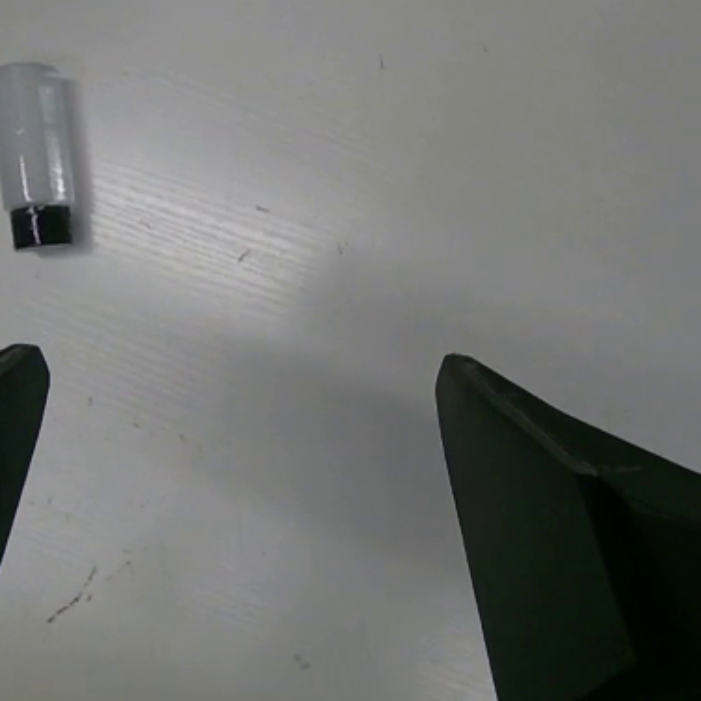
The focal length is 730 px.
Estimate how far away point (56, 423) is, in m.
0.38
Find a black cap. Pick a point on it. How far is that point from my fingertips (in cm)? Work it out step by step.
Where the fingertips would meet: pixel (236, 365), depth ≈ 14.9 cm
Black cap: pixel (36, 225), depth ≈ 35.8 cm
Ahead = object depth - fingertip depth = 35.8 - 14.9 = 20.9 cm
Right of the fingertips ≈ -10.7 cm
Down from the fingertips ≈ -4.5 cm
Distance = sqrt(ahead^2 + right^2 + down^2) = sqrt(20.9^2 + (-10.7)^2 + (-4.5)^2) = 23.9 cm
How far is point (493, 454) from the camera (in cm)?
11.4
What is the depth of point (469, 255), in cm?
36.8
